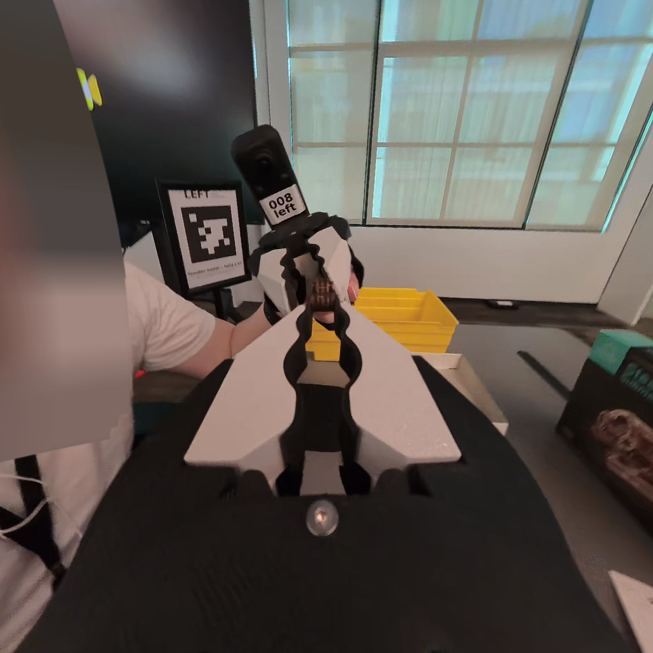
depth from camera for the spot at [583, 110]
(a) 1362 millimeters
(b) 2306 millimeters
(b)
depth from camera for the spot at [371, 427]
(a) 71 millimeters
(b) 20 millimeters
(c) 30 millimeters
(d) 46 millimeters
(a)
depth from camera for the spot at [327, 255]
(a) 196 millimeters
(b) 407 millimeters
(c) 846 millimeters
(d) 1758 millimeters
(a)
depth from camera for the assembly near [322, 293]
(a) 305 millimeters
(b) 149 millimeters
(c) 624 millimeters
(b)
